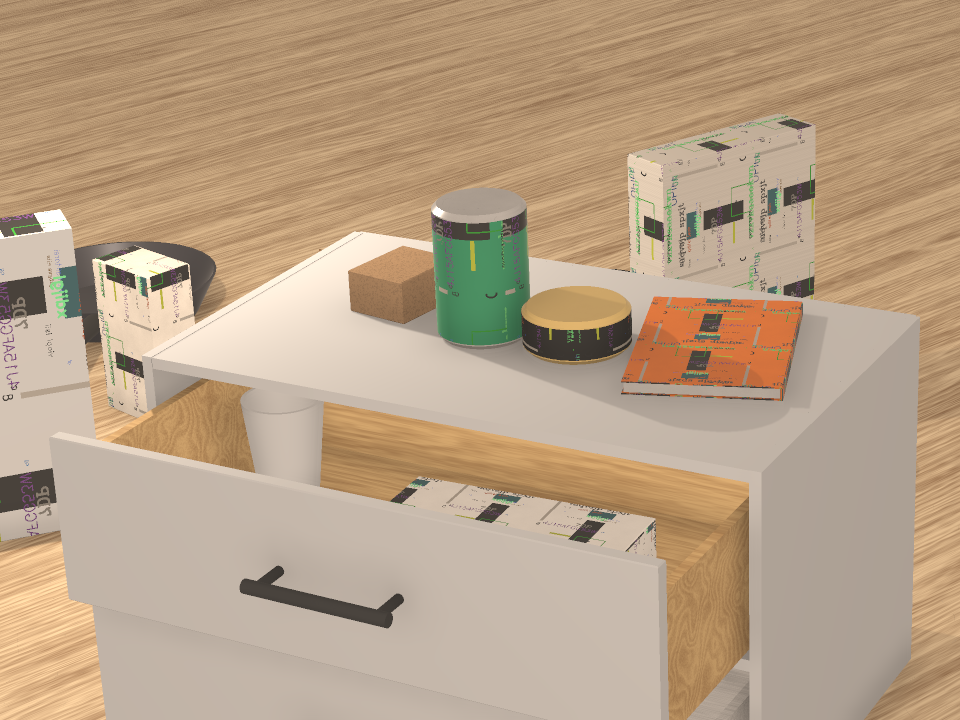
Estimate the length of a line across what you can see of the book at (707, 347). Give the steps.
True span ≈ 12.0 cm
Endpoints: (635, 344), (793, 351)
Apparent span = √((793 − 635)² + (351 − 344)²) = 158 px
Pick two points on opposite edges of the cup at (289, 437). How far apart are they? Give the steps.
True span ≈ 5.9 cm
Endpoints: (247, 435), (321, 439)
Apparent span = √((321 − 247)² + (439 − 435)²) = 74 px
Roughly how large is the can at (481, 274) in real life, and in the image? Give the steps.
True span ≈ 12.5 cm
Endpoints: (477, 188), (485, 348)
Apparent span = √((485 − 477)² + (348 − 188)²) = 160 px
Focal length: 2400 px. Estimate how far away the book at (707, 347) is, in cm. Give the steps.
Distance = focal length × true span / apparent span = 2400 × 12.0 / 158 = 182.3 cm
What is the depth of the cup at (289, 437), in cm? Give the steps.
Distance = focal length × true span / apparent span = 2400 × 5.9 / 74 = 191.4 cm
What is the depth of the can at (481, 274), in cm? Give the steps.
Distance = focal length × true span / apparent span = 2400 × 12.5 / 160 = 187.5 cm
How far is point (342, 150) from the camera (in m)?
3.38
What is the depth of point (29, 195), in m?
3.26
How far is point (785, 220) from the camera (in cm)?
241.3
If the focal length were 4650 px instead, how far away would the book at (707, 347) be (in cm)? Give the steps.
Distance = focal length × true span / apparent span = 4650 × 12.0 / 158 = 353.2 cm
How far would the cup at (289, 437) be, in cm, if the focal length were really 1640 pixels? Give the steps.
Distance = focal length × true span / apparent span = 1640 × 5.9 / 74 = 130.8 cm
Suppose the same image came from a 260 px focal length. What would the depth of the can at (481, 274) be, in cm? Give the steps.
Distance = focal length × true span / apparent span = 260 × 12.5 / 160 = 20.3 cm
